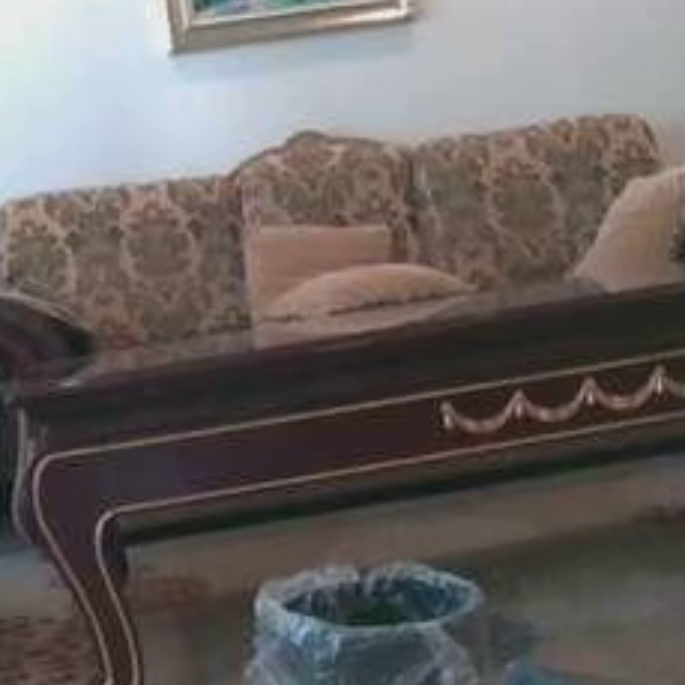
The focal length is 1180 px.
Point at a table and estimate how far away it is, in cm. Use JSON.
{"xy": [557, 378], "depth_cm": 173.2}
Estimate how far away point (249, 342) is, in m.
1.871
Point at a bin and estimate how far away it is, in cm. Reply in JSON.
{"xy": [372, 671], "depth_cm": 110.8}
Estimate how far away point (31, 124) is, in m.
3.716
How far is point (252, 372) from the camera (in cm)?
168.0
